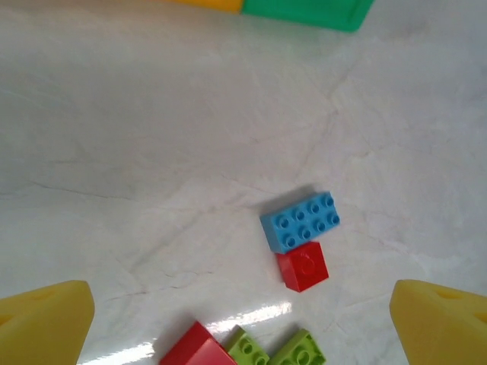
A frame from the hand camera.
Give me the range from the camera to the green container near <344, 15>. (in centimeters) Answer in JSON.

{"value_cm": 26.2}

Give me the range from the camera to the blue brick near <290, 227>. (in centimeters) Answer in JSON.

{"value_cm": 24.0}

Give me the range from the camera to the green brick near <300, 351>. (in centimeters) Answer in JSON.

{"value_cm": 24.1}

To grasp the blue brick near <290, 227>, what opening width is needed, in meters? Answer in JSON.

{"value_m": 0.032}

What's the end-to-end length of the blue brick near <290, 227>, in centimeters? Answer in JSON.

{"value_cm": 6.5}

